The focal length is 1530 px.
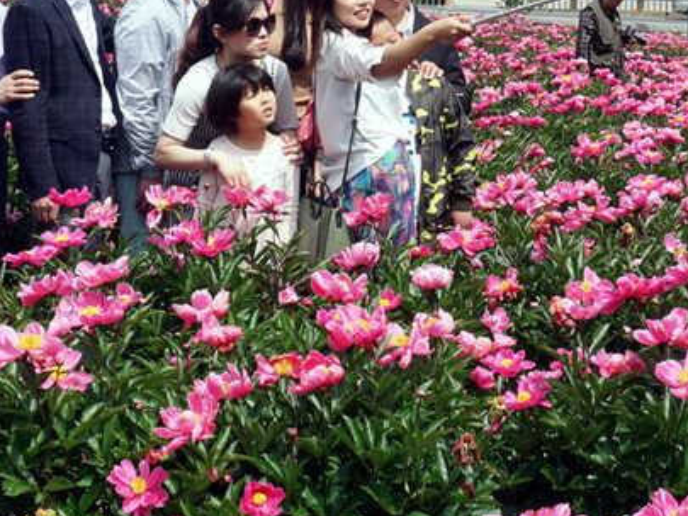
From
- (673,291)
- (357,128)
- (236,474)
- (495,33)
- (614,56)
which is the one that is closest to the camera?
(236,474)

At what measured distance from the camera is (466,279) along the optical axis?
13.9 ft

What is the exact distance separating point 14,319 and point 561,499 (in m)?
1.30

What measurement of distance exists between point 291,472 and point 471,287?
1268 mm

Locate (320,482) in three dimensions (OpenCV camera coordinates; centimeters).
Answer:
(-5, 43, 297)

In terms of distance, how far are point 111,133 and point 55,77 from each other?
369 mm

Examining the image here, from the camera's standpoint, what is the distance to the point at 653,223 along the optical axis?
16.1ft

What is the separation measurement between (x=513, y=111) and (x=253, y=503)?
5.57 meters

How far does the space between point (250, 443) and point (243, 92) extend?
1590mm

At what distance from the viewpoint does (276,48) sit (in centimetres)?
465

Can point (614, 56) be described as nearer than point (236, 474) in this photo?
No

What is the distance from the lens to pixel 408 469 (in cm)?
295

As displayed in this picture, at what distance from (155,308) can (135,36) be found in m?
1.23

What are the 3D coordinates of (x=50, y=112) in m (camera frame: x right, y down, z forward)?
(-0.88, -0.43, 4.59)

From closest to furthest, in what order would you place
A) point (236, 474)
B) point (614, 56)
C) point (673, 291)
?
point (236, 474) < point (673, 291) < point (614, 56)

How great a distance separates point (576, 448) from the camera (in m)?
3.21

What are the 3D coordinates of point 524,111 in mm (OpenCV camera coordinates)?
(944, -770, 7995)

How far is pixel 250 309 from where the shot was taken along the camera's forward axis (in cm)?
390

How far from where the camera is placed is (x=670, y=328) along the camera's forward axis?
3.10 m

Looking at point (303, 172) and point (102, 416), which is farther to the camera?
point (303, 172)

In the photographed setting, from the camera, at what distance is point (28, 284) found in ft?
11.6

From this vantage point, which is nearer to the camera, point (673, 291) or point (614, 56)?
point (673, 291)

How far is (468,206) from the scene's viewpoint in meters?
4.87
